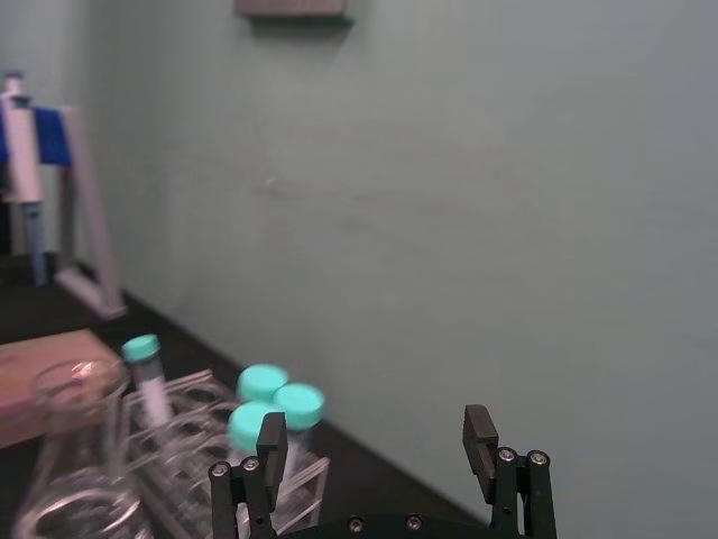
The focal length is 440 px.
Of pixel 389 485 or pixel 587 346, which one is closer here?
pixel 587 346

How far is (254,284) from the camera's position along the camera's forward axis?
2.820 feet

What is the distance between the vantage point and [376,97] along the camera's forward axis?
68.9 cm

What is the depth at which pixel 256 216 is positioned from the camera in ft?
2.760

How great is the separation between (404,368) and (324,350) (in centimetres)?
15.6

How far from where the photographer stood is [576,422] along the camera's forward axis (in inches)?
23.01

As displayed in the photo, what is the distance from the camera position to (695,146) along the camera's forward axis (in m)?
0.495

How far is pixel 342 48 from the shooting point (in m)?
0.712

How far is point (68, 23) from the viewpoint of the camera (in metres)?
1.085

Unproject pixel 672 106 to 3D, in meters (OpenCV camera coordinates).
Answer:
(0.363, -0.189, 0.503)

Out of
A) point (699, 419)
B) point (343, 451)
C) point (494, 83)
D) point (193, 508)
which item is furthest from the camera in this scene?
point (343, 451)

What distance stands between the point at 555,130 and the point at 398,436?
51.9cm

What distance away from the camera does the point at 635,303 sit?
533 millimetres

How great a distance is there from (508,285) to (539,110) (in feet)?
0.769

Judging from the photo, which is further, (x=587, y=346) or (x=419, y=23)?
(x=419, y=23)

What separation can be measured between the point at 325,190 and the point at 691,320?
1.777 ft

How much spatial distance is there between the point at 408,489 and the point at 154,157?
0.837m

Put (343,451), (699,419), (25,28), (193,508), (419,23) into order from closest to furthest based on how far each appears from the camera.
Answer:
(193,508) < (699,419) < (419,23) < (343,451) < (25,28)

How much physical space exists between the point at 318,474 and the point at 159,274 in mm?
637

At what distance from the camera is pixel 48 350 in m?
0.601

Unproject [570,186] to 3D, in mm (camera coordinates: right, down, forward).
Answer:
(272, -107, 560)

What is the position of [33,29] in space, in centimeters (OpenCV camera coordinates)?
(-86.8, -64.6, 117.6)
